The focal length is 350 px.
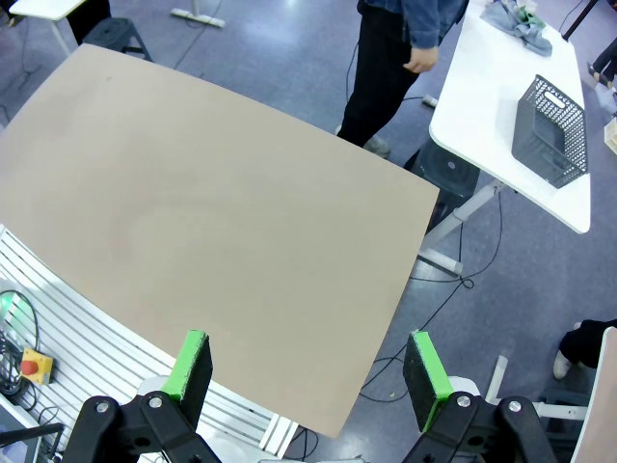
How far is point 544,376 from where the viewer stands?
5.022 feet

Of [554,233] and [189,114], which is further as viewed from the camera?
[554,233]

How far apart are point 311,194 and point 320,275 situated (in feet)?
0.582

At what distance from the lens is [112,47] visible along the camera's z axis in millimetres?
1486

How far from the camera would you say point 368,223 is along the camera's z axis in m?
0.736

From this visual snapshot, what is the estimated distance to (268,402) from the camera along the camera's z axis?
599mm

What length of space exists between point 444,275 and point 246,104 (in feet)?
4.271

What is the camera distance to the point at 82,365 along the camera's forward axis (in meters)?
0.691

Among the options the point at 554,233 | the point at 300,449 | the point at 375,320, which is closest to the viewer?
the point at 375,320

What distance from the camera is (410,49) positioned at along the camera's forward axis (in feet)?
3.046

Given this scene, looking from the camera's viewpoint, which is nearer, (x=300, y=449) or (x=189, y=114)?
(x=189, y=114)

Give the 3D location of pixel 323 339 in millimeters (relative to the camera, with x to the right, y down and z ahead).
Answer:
(26, 191, 650)

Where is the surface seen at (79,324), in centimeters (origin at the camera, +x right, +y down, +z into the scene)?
(-57.5, 21.3, 72.1)

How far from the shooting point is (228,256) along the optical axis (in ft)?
2.238

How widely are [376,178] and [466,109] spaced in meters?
0.402

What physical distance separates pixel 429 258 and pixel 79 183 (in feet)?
4.892

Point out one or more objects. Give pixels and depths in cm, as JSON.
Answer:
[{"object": "basket", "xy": [551, 130], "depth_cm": 92.3}, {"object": "towels", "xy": [521, 27], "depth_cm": 103.2}]

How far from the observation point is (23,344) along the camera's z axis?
677mm
